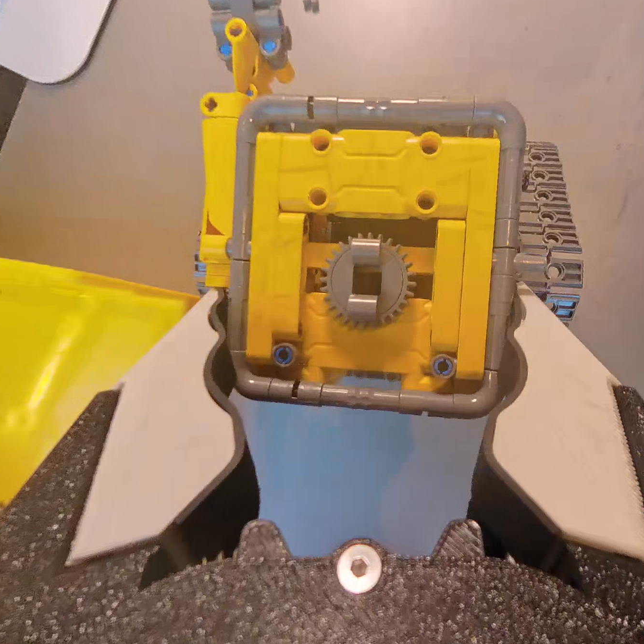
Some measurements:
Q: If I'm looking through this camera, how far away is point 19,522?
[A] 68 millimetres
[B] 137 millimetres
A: [A] 68 millimetres
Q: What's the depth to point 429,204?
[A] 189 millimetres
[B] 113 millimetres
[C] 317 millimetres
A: [B] 113 millimetres
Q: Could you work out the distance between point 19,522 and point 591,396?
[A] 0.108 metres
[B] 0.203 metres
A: [A] 0.108 metres
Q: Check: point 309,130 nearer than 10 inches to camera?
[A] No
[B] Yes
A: [B] Yes
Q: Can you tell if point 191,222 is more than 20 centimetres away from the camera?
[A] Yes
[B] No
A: [A] Yes
